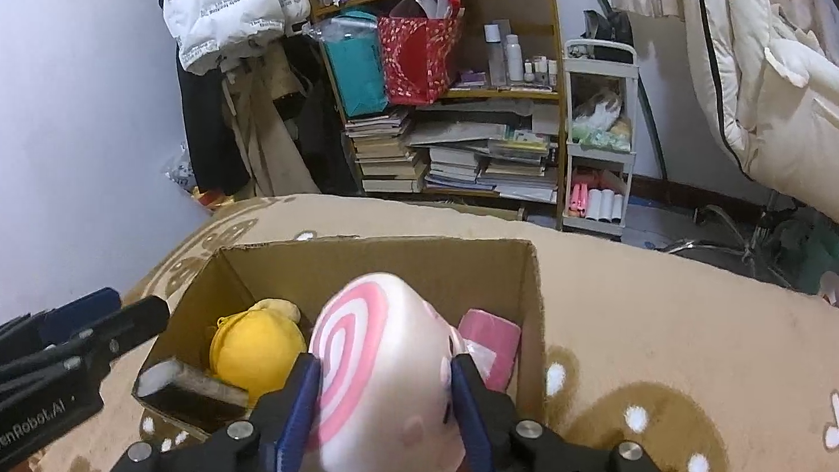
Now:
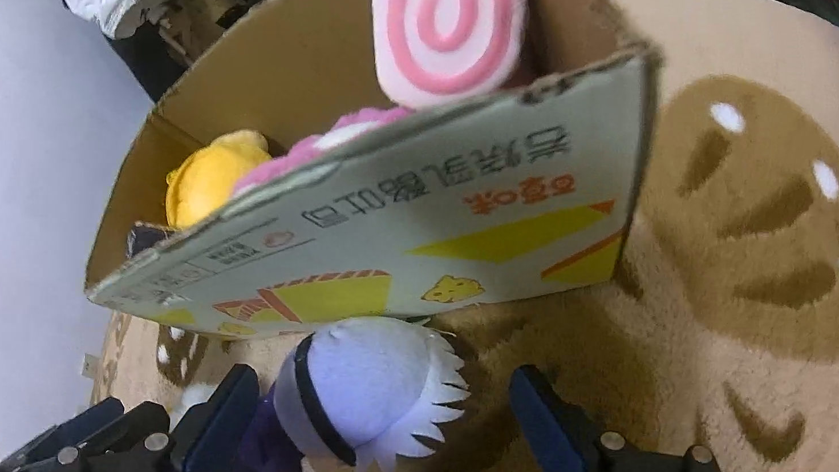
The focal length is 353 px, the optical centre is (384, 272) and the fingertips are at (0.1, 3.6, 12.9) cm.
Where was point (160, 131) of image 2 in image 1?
[220, 269]
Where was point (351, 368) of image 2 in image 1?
out of view
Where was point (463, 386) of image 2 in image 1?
out of view
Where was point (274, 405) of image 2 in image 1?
out of view
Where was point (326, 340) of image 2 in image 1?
out of view
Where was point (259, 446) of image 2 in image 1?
out of view
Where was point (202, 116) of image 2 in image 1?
[259, 278]
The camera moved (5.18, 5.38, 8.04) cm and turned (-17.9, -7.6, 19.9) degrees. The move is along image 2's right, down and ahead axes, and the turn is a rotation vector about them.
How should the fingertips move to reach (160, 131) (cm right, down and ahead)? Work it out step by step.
In image 1: (220, 269)
Lens distortion: too large to triangulate
Depth: about 20.1 cm
Right of the camera: about -16.1 cm
Down from the camera: about -10.1 cm
Offset = (right, down, depth) - fingertips = (-16.1, -10.1, 20.1) - (0.1, 3.6, 12.9) = (-16.2, -13.7, 7.2) cm
Is that point where the fingertips would close? no
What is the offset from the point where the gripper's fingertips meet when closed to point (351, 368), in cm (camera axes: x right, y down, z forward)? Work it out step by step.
In image 1: out of view, so can't triangulate
Depth: about 10.9 cm
Right of the camera = (x - centre x) * depth / focal length = (351 - 384) * 10.9 / 353 = -1.0 cm
Down from the camera = (y - centre y) * depth / focal length = (368 - 272) * 10.9 / 353 = 3.0 cm
Offset = (right, down, depth) - fingertips = (-1.0, 3.0, 10.9) - (0.1, 3.6, 12.9) = (-1.1, -0.6, -2.0) cm
Is that point where the fingertips would close? maybe
